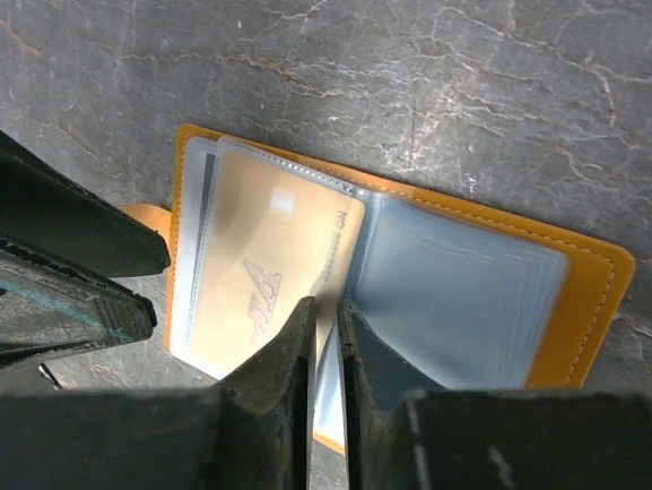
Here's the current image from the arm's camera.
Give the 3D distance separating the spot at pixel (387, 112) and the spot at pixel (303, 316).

6.6 centimeters

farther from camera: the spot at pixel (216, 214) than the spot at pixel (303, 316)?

Yes

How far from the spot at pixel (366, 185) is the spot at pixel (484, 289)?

4.7 centimeters

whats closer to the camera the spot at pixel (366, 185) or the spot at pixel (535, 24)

The spot at pixel (535, 24)

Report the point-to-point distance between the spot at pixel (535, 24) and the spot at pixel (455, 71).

2.2 centimeters

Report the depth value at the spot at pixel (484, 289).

12.4 centimeters

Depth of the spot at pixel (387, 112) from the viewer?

13.4 centimeters

